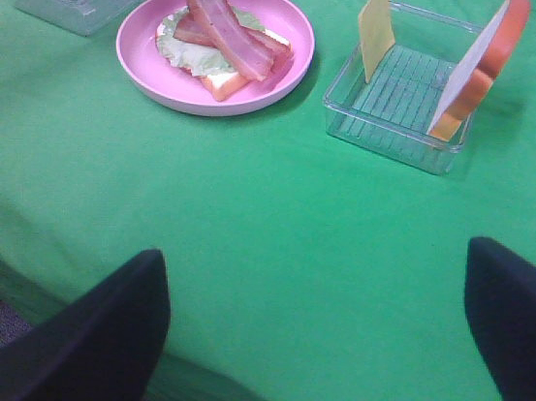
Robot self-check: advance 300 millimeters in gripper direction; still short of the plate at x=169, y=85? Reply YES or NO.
YES.
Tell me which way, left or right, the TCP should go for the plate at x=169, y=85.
left
